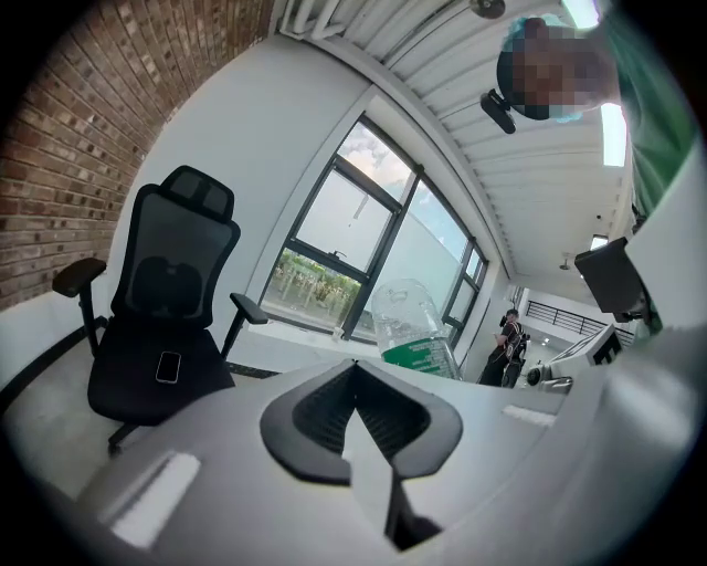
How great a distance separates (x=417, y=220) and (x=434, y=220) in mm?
367

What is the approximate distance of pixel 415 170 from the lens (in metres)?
1.678

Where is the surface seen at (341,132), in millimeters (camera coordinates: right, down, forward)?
(-72, -1102, 994)

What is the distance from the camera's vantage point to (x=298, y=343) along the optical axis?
1.171 m

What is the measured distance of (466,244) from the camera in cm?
250.1

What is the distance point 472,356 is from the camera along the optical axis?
2521 mm

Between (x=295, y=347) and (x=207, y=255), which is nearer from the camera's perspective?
(x=207, y=255)

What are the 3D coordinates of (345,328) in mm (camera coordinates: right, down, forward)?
(-66, 479, 1636)

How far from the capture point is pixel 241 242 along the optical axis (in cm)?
87.6

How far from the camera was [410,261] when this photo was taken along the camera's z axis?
1917 mm

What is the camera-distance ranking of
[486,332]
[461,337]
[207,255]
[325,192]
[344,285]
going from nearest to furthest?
[207,255] → [325,192] → [344,285] → [486,332] → [461,337]

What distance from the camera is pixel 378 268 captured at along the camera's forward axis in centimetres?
165.6

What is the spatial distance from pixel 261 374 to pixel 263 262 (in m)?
0.823

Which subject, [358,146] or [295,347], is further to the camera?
[358,146]

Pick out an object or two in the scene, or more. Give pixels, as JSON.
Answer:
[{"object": "small flat dark rectangle", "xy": [167, 368]}]

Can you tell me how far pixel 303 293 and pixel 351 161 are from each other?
1296 mm

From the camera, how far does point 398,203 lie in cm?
163.8

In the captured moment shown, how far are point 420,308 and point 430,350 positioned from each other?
0.035 metres
